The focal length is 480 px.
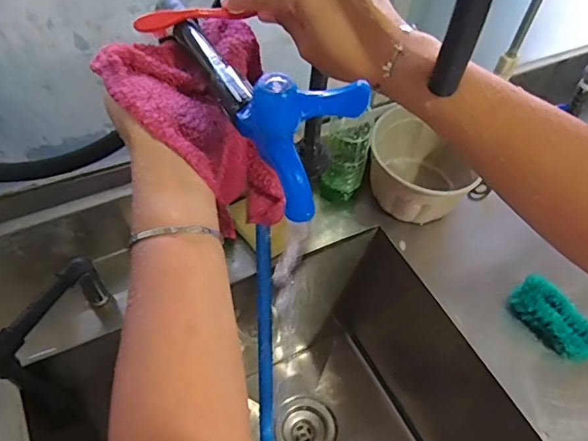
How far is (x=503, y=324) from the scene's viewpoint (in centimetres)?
64.6

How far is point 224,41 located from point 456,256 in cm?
48.8

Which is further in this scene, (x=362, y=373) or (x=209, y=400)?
(x=362, y=373)

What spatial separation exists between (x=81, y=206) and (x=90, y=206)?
0.035 ft

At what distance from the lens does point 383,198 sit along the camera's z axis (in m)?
0.733

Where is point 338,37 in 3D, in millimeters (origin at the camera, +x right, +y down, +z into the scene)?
(31, -125, 337)

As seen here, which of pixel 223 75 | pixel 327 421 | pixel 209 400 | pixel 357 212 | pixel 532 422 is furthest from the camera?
pixel 327 421

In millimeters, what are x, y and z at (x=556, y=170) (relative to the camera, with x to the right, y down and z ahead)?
(170, -32, 310)

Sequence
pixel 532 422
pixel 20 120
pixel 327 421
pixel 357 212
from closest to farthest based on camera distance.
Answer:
pixel 532 422 < pixel 20 120 < pixel 357 212 < pixel 327 421

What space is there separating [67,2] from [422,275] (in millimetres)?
568

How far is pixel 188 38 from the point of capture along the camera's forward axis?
377 mm

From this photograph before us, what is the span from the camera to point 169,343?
0.913 feet

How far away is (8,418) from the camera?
1.858ft

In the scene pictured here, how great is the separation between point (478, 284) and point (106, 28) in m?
0.602

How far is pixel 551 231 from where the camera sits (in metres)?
0.332

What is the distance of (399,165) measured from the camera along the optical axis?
82.6 centimetres

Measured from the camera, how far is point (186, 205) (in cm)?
32.4

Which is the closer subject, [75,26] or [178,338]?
[178,338]

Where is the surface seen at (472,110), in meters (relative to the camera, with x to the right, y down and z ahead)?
(0.120, -0.074, 0.325)

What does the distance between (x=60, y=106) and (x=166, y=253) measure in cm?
44.5

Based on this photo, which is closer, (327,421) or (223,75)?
(223,75)

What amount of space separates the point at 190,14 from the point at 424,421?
31.31 inches

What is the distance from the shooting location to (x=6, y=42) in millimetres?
572
